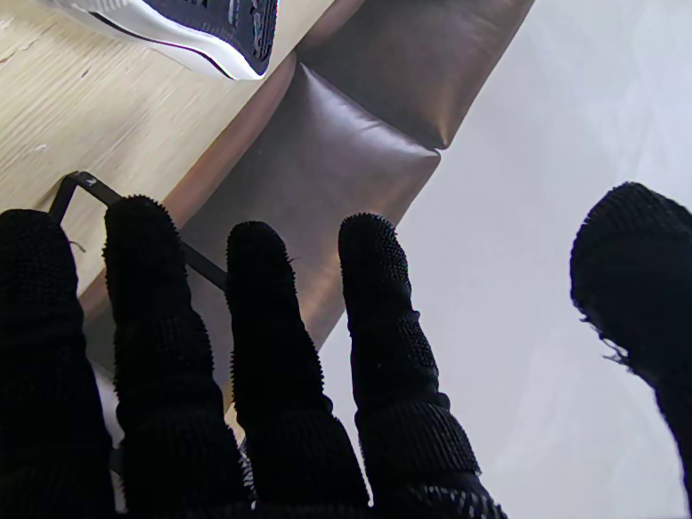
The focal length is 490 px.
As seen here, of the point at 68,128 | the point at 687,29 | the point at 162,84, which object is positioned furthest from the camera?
the point at 687,29

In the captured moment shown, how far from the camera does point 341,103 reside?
1.830 feet

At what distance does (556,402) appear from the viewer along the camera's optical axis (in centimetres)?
53.6

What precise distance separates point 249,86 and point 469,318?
1.111 feet

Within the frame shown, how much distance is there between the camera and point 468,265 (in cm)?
55.3

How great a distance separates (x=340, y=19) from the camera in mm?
573

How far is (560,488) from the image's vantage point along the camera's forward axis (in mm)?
518

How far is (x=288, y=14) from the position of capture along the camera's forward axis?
0.45 m

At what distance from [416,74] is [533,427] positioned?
405 millimetres

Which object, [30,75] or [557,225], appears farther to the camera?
[557,225]

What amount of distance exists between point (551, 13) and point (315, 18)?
0.31m

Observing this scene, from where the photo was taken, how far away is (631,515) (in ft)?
1.73

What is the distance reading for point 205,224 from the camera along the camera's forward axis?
49.2 centimetres

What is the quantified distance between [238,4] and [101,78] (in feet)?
0.37

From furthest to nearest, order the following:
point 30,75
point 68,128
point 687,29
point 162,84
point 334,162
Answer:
point 687,29 → point 334,162 → point 162,84 → point 68,128 → point 30,75

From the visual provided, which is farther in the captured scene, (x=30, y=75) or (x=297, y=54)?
(x=297, y=54)

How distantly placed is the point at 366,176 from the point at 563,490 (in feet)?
1.21

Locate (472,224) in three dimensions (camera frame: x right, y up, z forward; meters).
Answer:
(0.137, 0.040, 0.563)

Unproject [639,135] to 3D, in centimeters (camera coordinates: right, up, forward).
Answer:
(34.8, 15.0, 62.7)

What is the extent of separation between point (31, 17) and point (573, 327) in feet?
1.82

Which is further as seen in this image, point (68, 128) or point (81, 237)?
point (81, 237)

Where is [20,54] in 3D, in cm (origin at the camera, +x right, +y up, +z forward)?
(-13.2, 8.3, 17.7)

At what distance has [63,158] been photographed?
0.26 m
